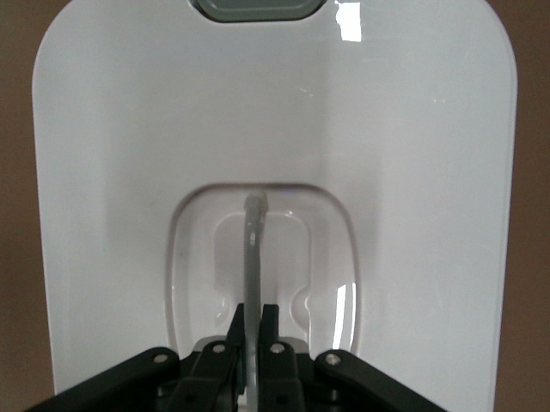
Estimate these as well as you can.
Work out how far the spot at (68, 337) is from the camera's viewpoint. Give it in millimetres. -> It's about 171 millimetres away.
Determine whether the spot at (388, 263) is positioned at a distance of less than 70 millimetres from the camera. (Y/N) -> N
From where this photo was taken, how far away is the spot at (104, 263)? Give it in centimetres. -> 16.3 centimetres, roughly.
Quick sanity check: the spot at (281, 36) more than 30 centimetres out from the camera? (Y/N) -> N
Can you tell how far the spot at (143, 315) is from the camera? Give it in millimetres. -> 166 millimetres or so.
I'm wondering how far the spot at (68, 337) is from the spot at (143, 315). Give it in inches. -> Close to 1.7 inches.
